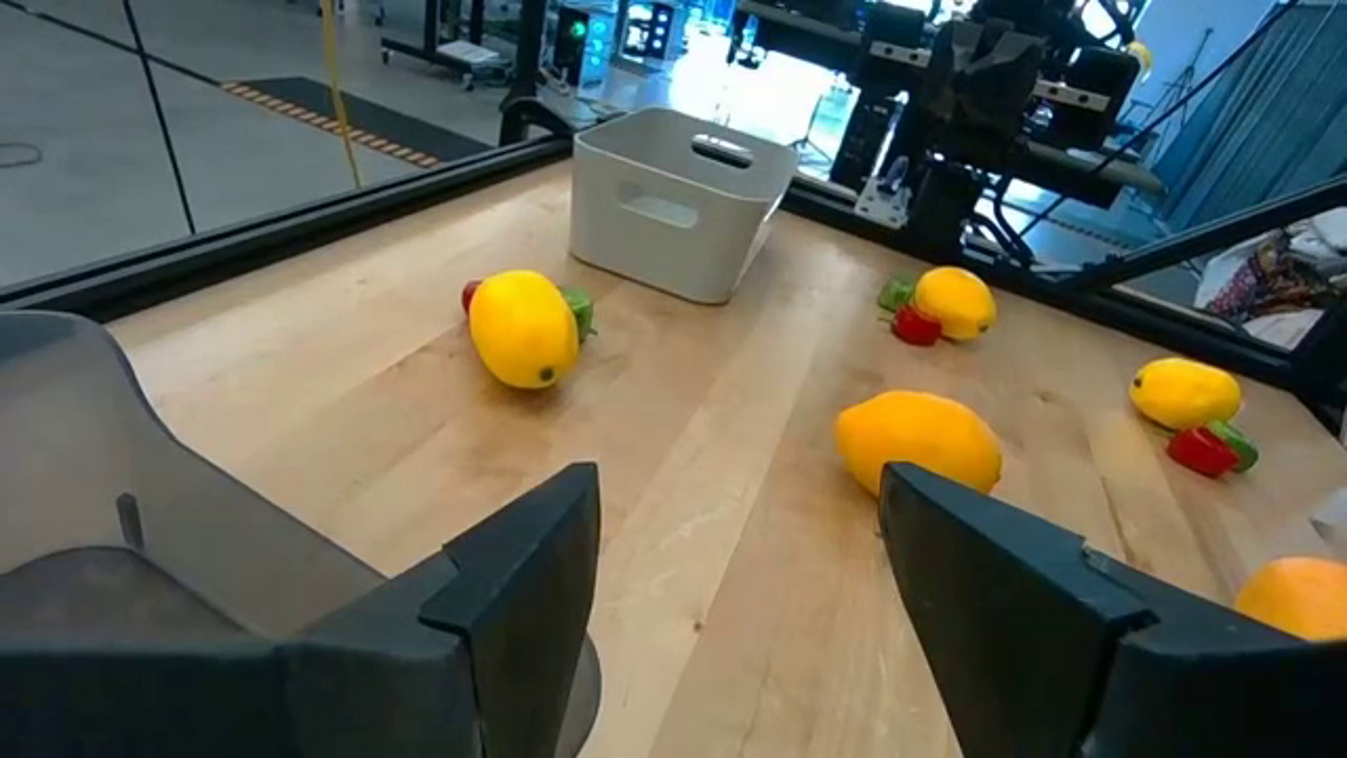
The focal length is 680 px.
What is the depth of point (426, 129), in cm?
325.4
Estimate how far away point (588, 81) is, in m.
4.282
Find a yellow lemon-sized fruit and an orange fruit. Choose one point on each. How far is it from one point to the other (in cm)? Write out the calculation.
Yellow lemon-sized fruit: at (520, 318), depth ≈ 32.2 cm
Orange fruit: at (1293, 596), depth ≈ 28.7 cm
Difference across the image ≈ 35.7 cm
Depth difference = 32.2 − 28.7 = 3.5 cm
Distance = √(difference across the image² + depth difference²) = √(35.7² + 3.5²) = 35.9 cm
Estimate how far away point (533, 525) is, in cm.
8.1
